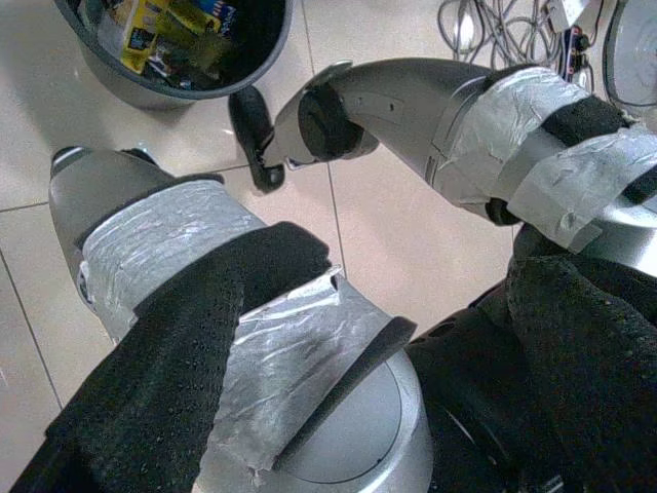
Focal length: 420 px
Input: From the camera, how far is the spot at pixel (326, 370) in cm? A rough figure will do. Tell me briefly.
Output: 13 cm or so.
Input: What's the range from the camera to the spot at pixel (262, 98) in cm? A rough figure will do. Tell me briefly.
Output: I'd say 70 cm.
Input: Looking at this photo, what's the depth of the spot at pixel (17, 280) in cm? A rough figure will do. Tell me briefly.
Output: Approximately 57 cm.
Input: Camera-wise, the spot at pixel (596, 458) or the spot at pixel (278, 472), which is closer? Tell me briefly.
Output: The spot at pixel (596, 458) is nearer.
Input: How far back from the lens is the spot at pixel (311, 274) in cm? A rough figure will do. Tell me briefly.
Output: I'd estimate 15 cm.
